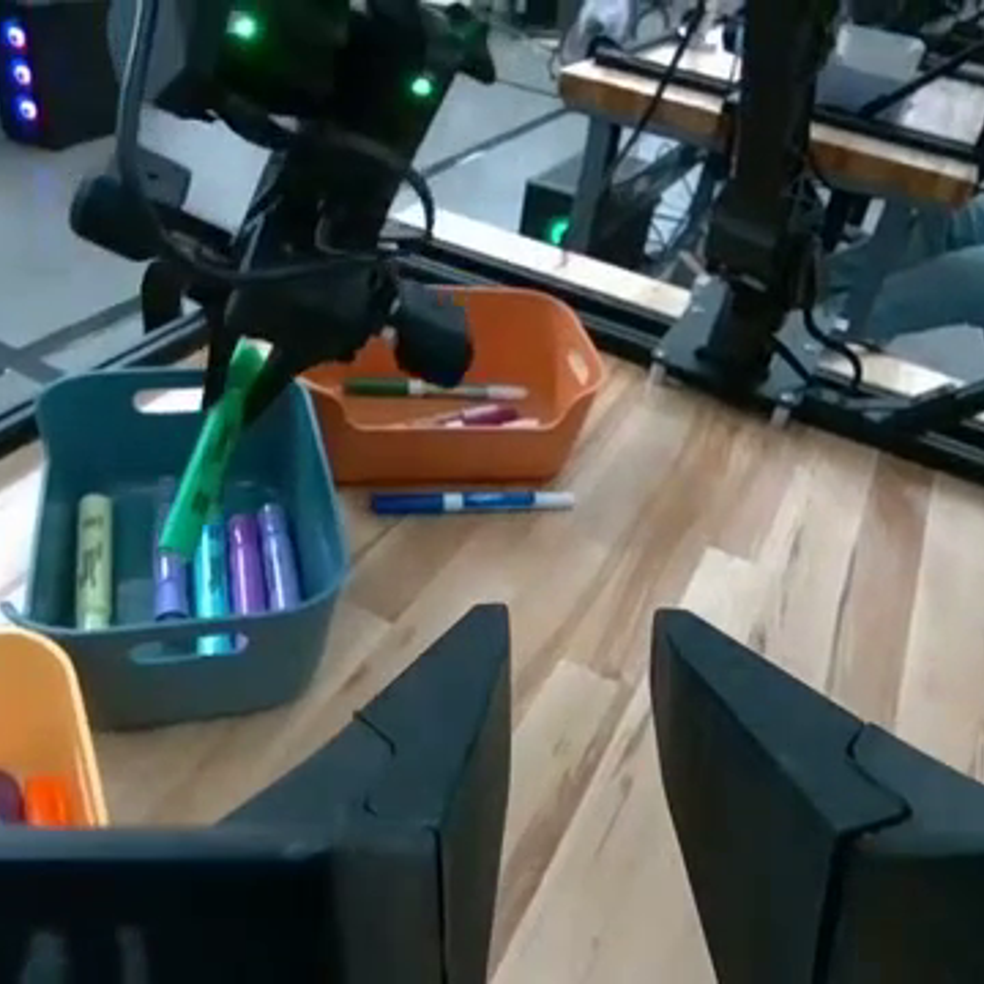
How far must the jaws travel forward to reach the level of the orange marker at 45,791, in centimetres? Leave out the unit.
20.2
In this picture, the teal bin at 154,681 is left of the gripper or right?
left
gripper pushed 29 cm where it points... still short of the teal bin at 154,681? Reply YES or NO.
NO
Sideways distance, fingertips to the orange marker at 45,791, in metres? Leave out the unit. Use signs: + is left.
+0.204
